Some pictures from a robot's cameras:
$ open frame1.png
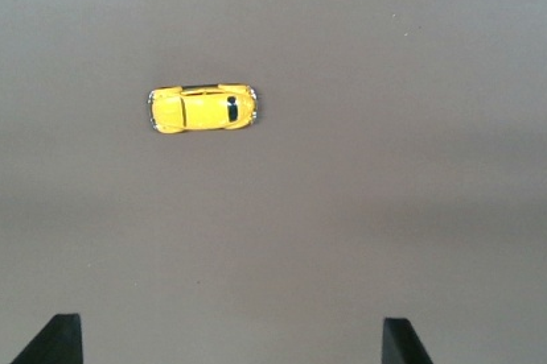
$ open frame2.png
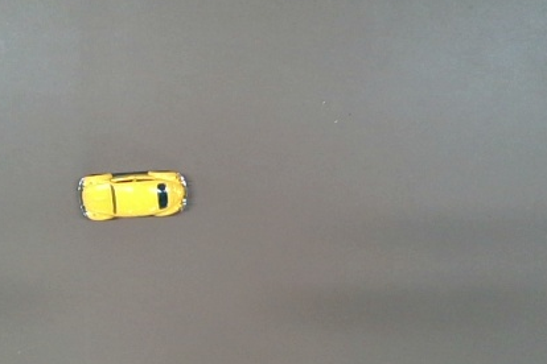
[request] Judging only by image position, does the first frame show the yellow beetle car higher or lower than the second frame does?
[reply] Higher.
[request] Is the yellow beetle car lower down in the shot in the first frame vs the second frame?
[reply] No.
